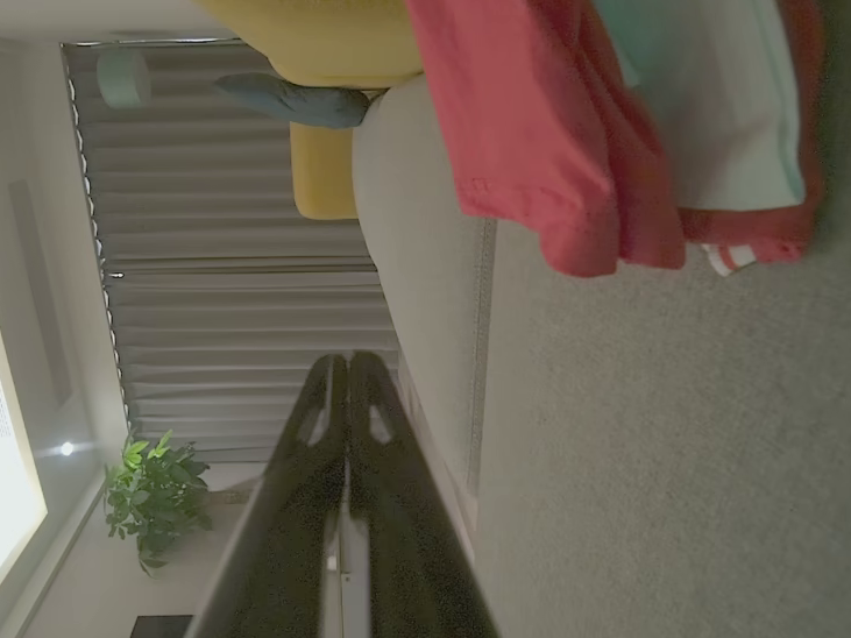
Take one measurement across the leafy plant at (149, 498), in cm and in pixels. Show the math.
True size: about 74.1 cm
Endpoints: (109, 534), (196, 458)
Size in the image = sqrt((196 - 109)^2 + (534 - 458)^2) = 116 px
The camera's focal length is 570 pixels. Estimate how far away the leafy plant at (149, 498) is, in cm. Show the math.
Depth = focal length * true size / size in the image = 570 * 74.1 / 116 = 364.1 cm
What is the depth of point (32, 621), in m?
3.138
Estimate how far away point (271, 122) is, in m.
3.636
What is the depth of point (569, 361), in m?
0.274
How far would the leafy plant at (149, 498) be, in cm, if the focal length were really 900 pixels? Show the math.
Depth = focal length * true size / size in the image = 900 * 74.1 / 116 = 574.9 cm
